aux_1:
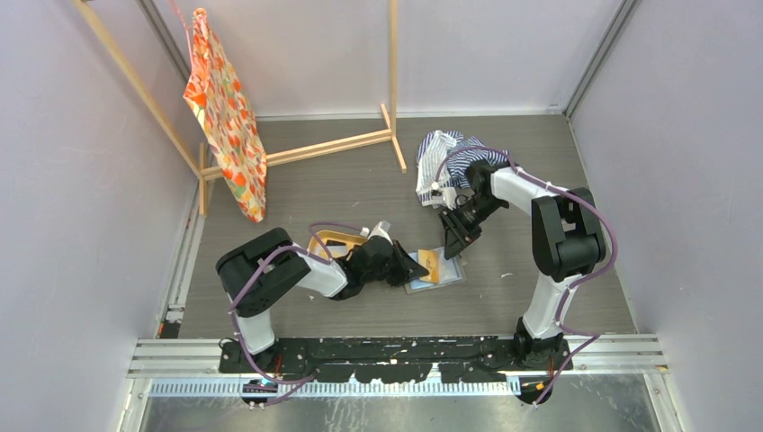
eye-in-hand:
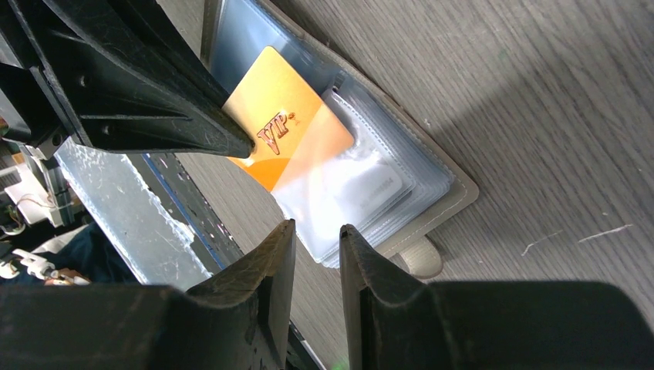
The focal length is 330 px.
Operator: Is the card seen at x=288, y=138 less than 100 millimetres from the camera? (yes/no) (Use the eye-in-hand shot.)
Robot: no
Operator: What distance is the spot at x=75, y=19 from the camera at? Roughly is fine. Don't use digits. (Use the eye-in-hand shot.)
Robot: one hundred seventeen millimetres
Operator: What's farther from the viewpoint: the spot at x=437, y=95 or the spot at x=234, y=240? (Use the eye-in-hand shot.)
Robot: the spot at x=234, y=240
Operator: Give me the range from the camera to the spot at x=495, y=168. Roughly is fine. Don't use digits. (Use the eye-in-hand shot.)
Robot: one hundred twenty-eight millimetres
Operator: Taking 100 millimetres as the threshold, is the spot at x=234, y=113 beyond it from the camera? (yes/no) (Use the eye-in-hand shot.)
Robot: yes
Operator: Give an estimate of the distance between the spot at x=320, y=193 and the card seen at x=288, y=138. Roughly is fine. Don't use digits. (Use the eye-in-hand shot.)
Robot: thirty-three millimetres
